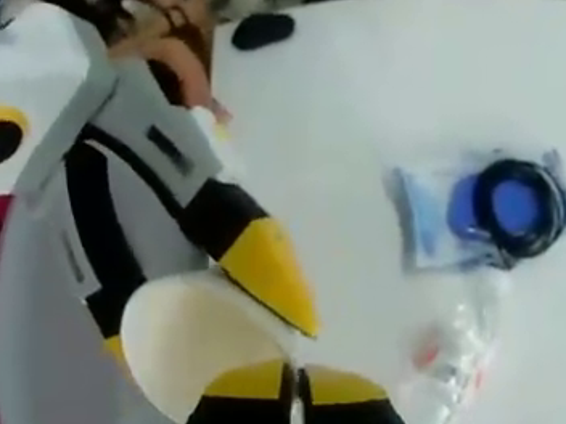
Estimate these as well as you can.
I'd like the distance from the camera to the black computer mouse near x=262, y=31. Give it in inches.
Maybe 18.3 inches.
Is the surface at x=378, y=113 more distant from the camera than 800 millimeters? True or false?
False.
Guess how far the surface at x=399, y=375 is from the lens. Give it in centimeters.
The depth is 27.8 centimeters.
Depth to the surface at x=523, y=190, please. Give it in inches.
About 11.8 inches from the camera.
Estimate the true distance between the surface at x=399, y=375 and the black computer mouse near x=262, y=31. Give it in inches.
Around 19.1 inches, point to point.
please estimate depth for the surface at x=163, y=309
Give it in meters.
Looks like 0.112 meters.
